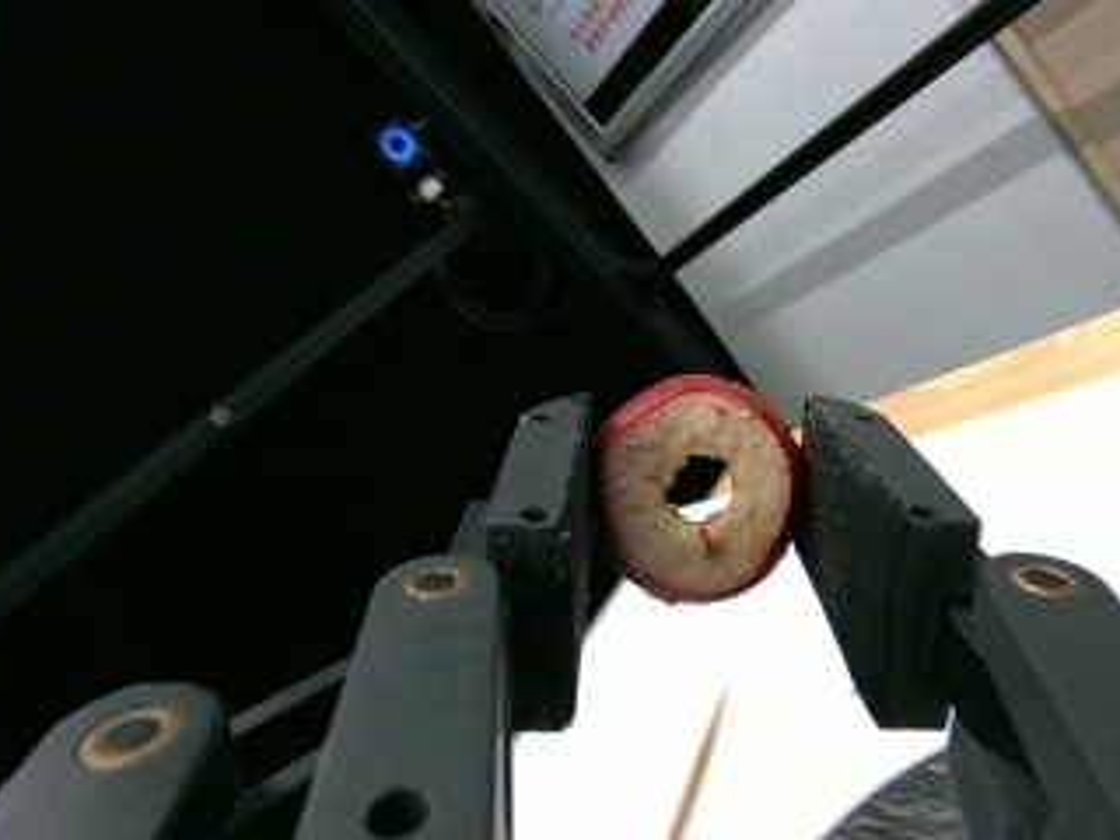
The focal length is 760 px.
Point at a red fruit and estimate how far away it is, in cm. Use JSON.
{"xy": [694, 561], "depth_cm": 10.6}
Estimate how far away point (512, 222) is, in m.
1.518
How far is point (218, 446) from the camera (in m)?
1.119
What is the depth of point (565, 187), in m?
1.531
